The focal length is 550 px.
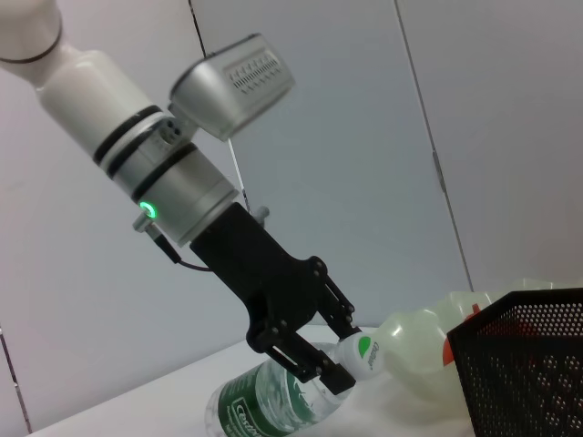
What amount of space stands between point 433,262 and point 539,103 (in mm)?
227

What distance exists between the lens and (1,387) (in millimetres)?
742

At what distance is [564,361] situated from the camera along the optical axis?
0.811 ft

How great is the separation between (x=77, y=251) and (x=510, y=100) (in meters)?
0.608

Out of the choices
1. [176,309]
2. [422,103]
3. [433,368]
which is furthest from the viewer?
[176,309]

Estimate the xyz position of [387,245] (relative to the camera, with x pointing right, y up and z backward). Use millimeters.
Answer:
(118, -34, -722)

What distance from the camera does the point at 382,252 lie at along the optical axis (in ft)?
2.404

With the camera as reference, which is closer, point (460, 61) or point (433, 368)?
point (433, 368)

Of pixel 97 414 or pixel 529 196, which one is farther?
pixel 97 414

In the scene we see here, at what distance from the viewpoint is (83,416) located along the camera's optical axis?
0.737 metres

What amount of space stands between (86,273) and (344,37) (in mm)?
489

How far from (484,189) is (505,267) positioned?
86 mm

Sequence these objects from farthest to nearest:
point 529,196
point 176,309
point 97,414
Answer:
point 176,309
point 97,414
point 529,196

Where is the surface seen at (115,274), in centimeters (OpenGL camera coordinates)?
(-27.1, -8.2, -82.6)

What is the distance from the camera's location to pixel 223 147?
3.100ft

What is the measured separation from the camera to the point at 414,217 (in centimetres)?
67.7

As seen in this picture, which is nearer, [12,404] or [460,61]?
[460,61]

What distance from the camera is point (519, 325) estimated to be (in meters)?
0.331

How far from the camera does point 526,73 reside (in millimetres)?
528

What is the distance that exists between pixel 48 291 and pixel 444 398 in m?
0.570

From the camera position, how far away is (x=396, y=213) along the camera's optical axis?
0.696 metres

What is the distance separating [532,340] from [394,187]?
44.3 cm

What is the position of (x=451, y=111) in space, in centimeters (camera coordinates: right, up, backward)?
(16.7, 11.7, -60.1)
